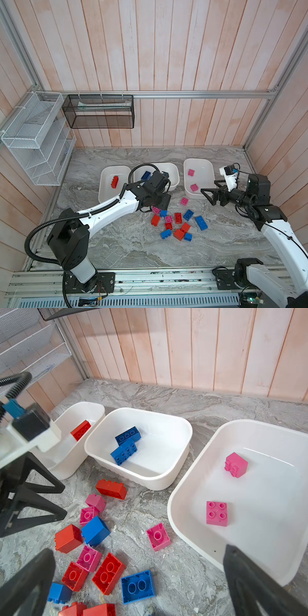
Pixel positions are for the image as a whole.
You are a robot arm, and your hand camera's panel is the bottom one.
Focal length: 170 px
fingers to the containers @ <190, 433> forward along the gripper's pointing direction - 27.0 centimeters
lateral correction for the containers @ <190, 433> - right: 11.4 centimeters
